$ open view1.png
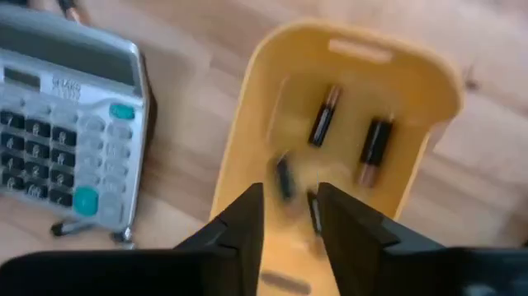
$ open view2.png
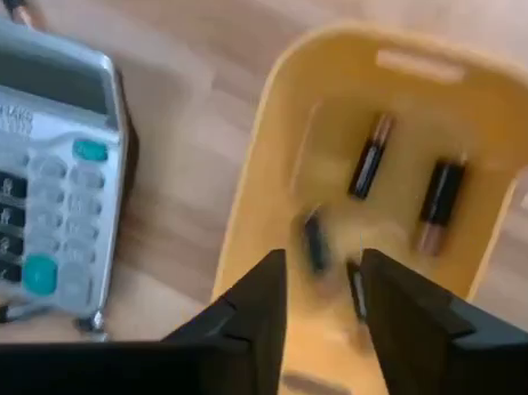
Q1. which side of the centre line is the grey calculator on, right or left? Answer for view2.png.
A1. left

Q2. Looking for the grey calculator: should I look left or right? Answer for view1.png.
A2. left

